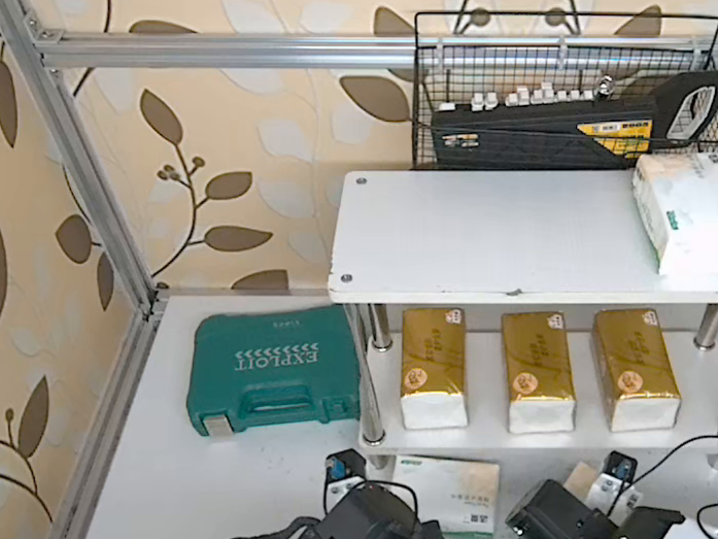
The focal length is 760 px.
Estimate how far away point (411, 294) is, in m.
0.757
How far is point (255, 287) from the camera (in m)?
1.253
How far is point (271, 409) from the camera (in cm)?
108.4
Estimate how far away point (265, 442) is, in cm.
105.9
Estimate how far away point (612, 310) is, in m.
1.021
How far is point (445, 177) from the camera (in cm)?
86.9
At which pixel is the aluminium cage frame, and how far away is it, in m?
(69, 65), 0.966 m
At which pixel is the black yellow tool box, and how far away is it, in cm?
(600, 123), 82.6 cm
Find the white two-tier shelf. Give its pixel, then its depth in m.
(491, 245), 0.796 m
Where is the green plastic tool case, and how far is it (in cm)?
(278, 366), 107.0 cm
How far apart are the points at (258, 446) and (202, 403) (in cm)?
9.6
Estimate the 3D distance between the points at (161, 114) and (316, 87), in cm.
21.8
